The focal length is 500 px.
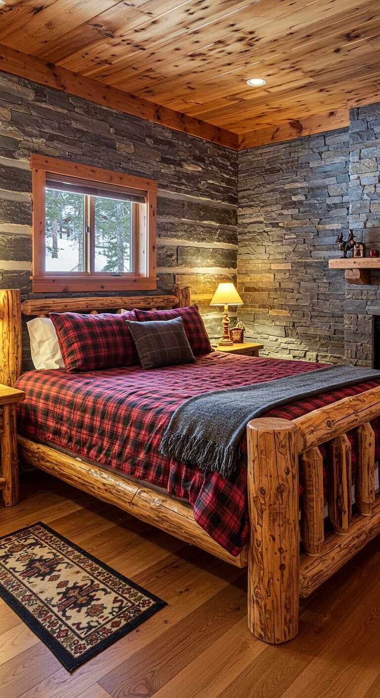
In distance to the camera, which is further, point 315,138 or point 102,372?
point 315,138

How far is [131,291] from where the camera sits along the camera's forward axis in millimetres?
4352

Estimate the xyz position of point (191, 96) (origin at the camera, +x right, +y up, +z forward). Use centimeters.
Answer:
(1, 212, 421)

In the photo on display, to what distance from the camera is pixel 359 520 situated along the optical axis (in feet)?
7.30

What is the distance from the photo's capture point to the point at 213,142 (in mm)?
5066

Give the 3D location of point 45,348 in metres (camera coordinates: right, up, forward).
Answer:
(-1.01, 0.00, 3.50)

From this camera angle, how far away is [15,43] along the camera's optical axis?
326cm

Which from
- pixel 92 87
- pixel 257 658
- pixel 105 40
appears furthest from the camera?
pixel 92 87

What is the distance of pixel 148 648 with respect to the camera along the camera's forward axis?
181 centimetres

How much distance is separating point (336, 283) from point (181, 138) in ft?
6.53

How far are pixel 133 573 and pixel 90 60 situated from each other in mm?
3306

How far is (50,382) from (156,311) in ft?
4.20

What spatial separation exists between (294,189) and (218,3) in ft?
7.67

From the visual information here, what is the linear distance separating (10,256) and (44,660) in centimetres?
255

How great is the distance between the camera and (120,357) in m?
3.48

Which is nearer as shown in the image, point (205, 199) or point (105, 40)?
point (105, 40)

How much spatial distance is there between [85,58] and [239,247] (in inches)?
101

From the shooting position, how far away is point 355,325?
4.42m

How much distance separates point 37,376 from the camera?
3.27 m

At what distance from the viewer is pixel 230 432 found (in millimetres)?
2000

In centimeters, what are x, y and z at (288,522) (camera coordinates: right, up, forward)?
(35, -61, 178)

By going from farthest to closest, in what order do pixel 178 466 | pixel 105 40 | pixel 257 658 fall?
pixel 105 40
pixel 178 466
pixel 257 658

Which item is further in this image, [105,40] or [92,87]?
[92,87]
